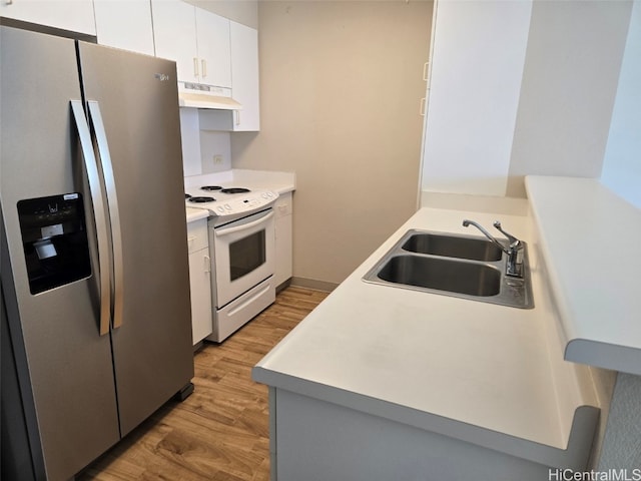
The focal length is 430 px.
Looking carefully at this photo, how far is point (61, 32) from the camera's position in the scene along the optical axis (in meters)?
2.05

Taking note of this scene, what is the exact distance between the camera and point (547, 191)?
5.37ft

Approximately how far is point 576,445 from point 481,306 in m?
0.60

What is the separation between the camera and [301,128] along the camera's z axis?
3.54 meters

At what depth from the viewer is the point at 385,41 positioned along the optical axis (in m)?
3.16

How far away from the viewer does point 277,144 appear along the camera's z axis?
3654 millimetres

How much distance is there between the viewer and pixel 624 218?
43.6 inches

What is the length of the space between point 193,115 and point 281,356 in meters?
2.73

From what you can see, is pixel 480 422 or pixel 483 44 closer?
pixel 480 422

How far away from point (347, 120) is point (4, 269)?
2.61 metres

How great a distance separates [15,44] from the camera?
1.29 metres

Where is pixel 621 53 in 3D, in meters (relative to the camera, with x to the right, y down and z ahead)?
(1.42, -0.88, 2.02)

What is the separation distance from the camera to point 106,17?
2.12 metres

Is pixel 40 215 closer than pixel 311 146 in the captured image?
Yes

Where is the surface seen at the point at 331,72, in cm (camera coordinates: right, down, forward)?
(8, -132, 336)

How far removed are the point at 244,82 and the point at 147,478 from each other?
2.74 meters

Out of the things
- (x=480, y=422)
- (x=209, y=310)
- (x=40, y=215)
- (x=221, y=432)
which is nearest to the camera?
(x=480, y=422)

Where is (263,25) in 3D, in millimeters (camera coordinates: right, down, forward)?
(-461, -1750, 3479)

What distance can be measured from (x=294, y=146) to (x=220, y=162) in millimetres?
661

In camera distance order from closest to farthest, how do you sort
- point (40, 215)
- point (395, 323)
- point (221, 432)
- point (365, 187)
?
point (395, 323) → point (40, 215) → point (221, 432) → point (365, 187)

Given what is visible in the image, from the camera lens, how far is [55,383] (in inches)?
60.1

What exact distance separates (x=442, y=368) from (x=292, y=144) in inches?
115

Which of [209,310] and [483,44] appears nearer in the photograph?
[483,44]
